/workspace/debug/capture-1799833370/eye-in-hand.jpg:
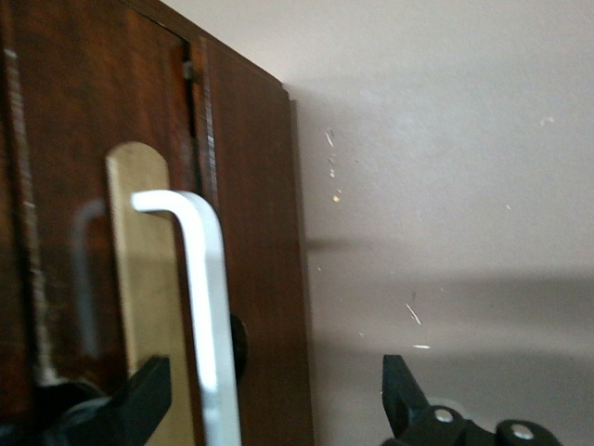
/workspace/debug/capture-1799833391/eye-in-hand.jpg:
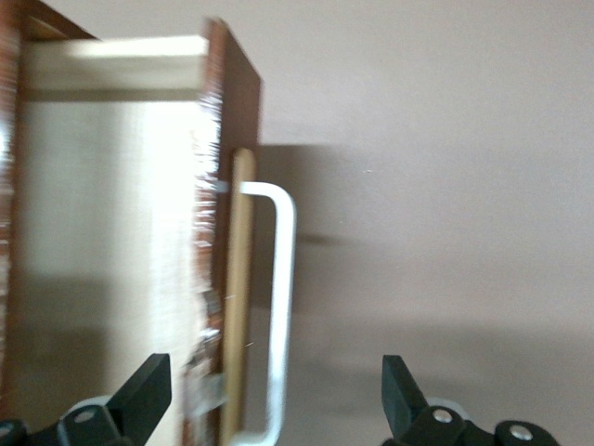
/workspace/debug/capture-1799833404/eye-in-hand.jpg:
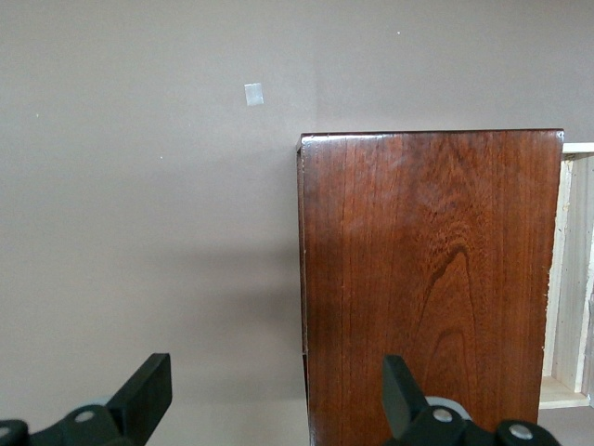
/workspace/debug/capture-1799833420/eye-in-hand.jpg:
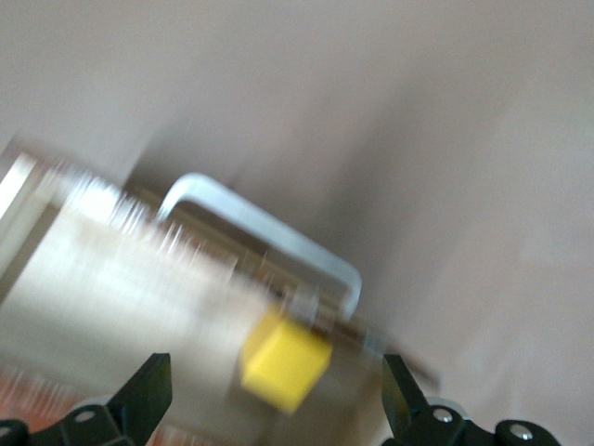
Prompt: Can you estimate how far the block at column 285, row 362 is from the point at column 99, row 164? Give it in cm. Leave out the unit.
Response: 27.4

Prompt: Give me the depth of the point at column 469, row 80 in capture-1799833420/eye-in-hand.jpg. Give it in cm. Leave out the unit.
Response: 44.0

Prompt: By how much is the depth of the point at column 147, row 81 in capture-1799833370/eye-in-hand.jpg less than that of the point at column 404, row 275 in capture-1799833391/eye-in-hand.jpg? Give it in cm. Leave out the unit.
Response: 18.3

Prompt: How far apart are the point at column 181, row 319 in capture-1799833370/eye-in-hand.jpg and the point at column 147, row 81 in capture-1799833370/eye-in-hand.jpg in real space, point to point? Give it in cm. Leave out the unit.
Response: 10.1

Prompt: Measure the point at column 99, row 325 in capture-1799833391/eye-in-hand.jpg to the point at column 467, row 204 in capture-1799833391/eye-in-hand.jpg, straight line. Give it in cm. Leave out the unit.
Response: 31.0

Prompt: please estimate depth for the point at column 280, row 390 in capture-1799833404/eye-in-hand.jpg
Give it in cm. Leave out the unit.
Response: 59.9

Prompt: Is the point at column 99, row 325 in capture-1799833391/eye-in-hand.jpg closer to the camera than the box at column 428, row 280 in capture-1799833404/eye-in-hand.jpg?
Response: Yes

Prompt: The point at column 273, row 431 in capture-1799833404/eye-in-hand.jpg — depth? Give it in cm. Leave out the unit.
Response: 61.2

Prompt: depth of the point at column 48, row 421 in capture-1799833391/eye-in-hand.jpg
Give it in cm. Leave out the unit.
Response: 23.9

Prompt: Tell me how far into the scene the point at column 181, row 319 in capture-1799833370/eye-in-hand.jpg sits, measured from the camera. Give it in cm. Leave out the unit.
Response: 15.3

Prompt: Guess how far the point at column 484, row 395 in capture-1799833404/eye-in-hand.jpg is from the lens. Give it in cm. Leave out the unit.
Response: 38.8

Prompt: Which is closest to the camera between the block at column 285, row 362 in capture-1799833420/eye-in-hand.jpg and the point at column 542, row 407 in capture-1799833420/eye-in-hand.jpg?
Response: block at column 285, row 362 in capture-1799833420/eye-in-hand.jpg

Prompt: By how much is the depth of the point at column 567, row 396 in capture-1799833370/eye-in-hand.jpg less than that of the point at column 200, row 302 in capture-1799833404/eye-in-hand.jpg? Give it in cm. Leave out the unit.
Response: 35.3

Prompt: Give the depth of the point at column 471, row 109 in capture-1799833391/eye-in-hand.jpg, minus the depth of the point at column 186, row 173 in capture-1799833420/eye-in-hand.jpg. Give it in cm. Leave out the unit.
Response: -6.5

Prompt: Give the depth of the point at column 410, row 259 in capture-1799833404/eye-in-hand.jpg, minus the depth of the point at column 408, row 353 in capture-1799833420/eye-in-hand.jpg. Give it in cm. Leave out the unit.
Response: -11.6

